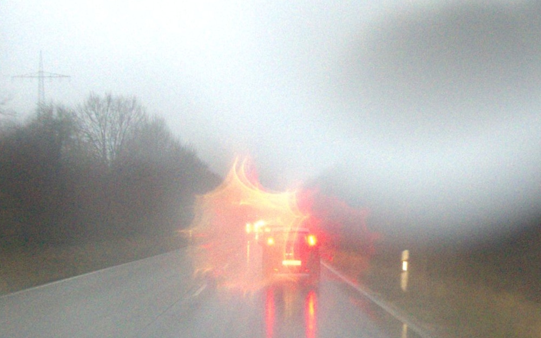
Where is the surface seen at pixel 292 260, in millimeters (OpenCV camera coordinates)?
(610, 2377, 23681)

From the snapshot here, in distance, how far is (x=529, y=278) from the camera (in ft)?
76.0

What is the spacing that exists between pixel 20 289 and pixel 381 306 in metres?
8.09

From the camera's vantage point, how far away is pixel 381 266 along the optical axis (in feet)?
61.9

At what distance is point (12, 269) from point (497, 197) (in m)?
16.8

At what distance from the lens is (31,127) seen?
4205 cm

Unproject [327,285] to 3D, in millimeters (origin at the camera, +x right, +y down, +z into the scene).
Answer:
(1559, 3014, 23608)

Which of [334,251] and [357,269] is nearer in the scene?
[357,269]

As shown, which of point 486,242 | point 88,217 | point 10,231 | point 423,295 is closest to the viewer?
point 423,295

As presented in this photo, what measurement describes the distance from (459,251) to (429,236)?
0.72 meters

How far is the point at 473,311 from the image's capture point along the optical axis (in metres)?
15.6

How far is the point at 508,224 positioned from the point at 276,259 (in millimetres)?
9631

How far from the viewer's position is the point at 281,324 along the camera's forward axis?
23.5 metres

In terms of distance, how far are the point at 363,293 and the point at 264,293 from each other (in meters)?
5.28

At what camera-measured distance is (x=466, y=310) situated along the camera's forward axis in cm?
1541

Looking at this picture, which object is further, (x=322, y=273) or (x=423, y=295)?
(x=322, y=273)

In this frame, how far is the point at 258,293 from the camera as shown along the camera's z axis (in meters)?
23.6

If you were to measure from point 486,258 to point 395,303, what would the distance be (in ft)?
37.7

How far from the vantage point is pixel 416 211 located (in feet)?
62.7

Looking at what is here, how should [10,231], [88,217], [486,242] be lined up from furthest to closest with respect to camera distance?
[88,217] → [10,231] → [486,242]

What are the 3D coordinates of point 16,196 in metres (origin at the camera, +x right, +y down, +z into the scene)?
(-9.53, 1.00, 33.00)

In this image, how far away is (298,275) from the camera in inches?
932
